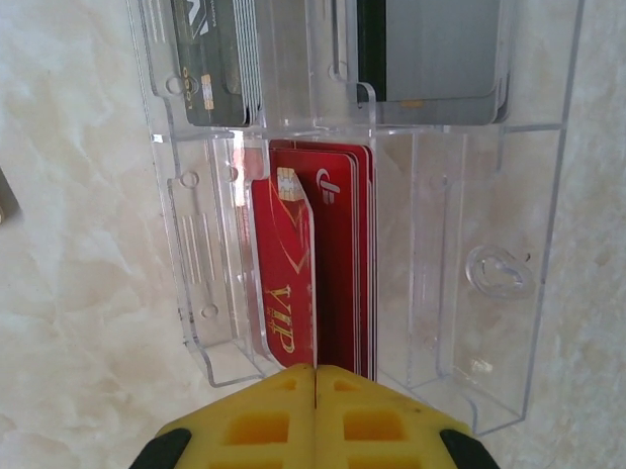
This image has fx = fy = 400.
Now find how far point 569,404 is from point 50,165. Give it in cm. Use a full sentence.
The actual distance between point 50,165 and point 569,404 is close to 41.2 centimeters.
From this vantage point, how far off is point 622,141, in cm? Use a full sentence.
The depth of point 622,141 is 27.3 centimeters.
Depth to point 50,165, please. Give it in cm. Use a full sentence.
The depth at point 50,165 is 14.4 centimeters.
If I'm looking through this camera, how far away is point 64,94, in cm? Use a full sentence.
Point 64,94 sits 14.0 centimeters from the camera.
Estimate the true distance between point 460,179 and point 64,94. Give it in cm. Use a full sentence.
The direct distance between point 460,179 and point 64,94 works out to 19.2 centimeters.
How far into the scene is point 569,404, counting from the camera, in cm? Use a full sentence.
Point 569,404 lies at roughly 34.0 centimeters from the camera.
